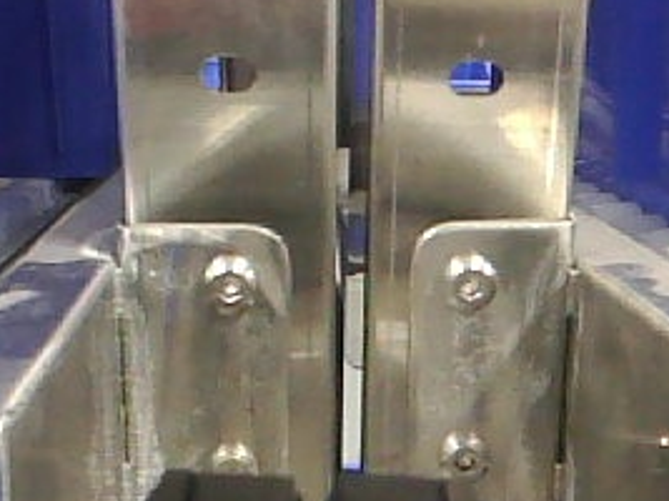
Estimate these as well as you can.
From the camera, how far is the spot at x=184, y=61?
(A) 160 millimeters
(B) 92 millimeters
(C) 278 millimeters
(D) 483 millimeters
(C)
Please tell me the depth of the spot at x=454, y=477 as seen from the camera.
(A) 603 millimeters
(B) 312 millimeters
(B)
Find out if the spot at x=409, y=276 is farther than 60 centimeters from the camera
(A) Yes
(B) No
(B)
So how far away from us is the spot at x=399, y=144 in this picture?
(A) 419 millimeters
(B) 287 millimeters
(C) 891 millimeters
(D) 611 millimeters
(B)
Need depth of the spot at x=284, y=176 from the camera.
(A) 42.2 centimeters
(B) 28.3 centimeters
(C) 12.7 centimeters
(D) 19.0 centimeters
(B)
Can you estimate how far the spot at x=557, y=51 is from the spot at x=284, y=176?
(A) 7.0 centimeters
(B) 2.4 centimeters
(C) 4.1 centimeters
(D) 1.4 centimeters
(A)
